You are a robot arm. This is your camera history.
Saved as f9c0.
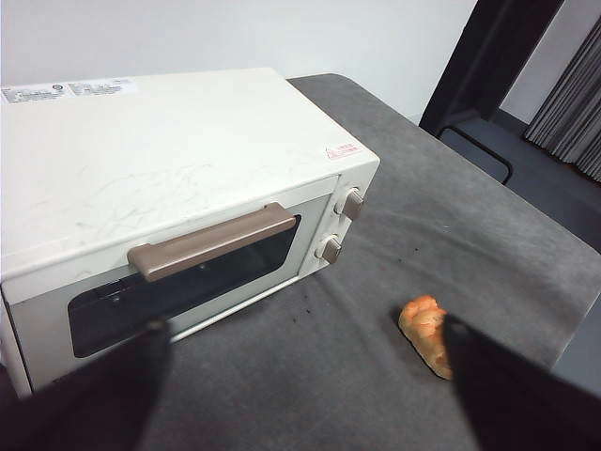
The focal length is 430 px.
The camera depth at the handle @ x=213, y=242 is 32.0 centimetres.
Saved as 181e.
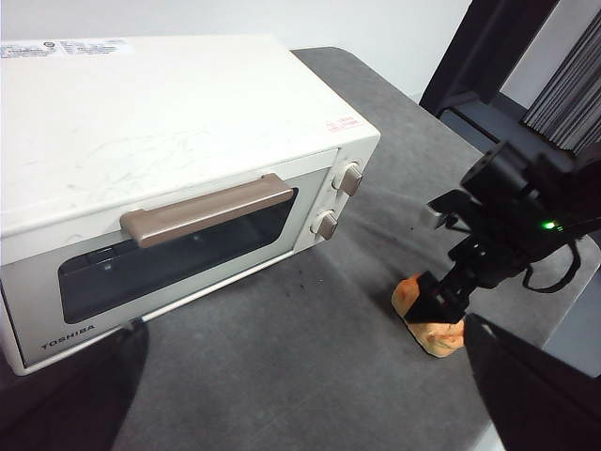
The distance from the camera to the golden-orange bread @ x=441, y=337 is 50.3 centimetres.
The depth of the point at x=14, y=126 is 29.4 centimetres.
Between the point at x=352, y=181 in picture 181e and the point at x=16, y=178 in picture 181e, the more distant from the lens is the point at x=352, y=181 in picture 181e.
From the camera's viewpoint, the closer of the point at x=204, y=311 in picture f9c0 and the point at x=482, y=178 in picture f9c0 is the point at x=204, y=311 in picture f9c0.
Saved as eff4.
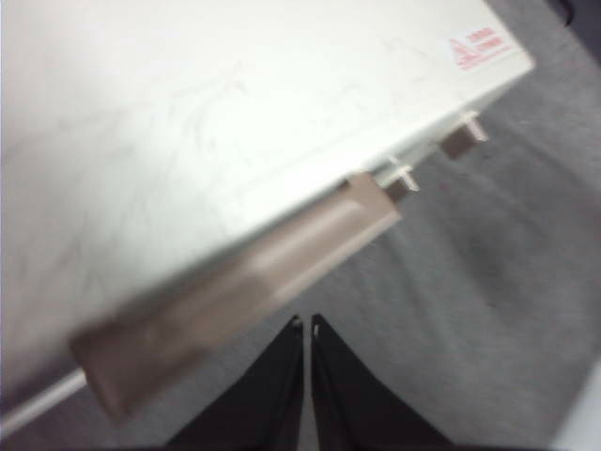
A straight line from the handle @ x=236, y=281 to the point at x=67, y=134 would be 7.4 centimetres long.
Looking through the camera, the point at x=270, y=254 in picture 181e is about 50.2 centimetres away.
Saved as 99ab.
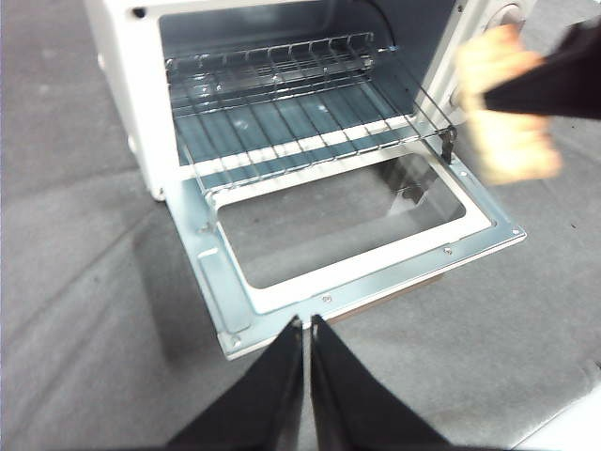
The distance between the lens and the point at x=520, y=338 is 37.9 centimetres.
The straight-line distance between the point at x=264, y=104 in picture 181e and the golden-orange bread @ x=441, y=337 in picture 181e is 33.1 centimetres.
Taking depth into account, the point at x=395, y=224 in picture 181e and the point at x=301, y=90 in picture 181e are 31.1 centimetres apart.
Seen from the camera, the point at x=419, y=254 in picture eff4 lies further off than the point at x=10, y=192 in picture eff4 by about 30.7 centimetres.
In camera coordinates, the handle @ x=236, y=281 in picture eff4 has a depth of 15.4 centimetres.
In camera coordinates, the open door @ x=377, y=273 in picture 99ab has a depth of 34.5 centimetres.
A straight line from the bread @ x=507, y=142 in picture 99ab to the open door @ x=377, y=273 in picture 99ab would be 16.0 centimetres long.
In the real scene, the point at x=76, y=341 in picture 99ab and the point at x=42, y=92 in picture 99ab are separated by 29.3 centimetres, point to point.
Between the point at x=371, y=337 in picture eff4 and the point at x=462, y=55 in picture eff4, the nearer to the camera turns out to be the point at x=462, y=55 in picture eff4.
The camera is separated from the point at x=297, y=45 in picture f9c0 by 99.4 centimetres.
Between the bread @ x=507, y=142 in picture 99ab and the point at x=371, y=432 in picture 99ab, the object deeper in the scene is the bread @ x=507, y=142 in picture 99ab.
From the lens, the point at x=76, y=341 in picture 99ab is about 32.0 centimetres away.
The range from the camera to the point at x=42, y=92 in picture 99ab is 46.1 centimetres.
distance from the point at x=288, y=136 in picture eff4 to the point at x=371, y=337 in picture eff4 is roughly 25.8 centimetres
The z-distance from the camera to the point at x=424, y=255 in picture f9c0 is 69.4 centimetres.
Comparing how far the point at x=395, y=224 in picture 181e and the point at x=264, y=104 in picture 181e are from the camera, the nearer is the point at x=264, y=104 in picture 181e.
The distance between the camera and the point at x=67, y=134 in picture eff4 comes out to 13.9 centimetres.
